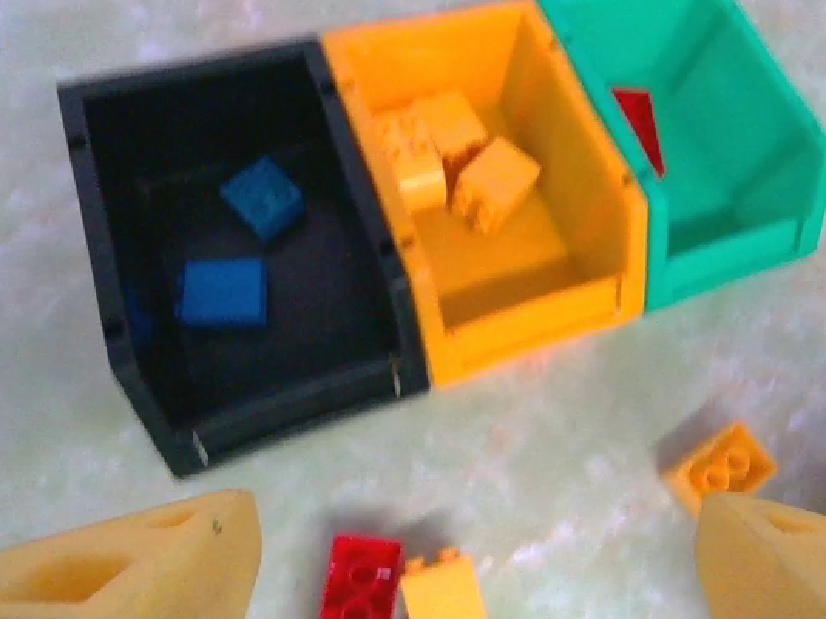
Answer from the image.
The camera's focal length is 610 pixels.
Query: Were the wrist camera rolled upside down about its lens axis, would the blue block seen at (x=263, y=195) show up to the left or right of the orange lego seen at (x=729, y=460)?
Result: right
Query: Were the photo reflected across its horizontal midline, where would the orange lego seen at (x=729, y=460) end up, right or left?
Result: right
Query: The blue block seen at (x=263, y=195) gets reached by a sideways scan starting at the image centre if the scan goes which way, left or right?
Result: left
